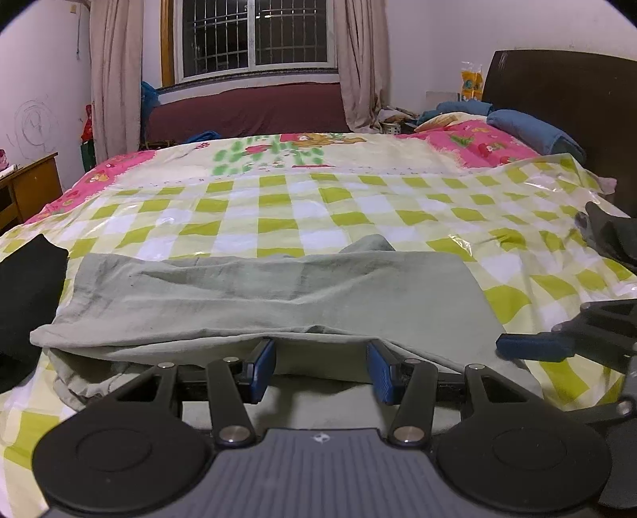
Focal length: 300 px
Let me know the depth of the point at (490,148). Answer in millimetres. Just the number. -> 779
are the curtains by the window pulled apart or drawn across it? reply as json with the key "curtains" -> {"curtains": "pulled apart"}
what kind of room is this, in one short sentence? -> it's a bedroom with curtains and a barred window.
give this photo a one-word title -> laundry
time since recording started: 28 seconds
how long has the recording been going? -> 28 seconds
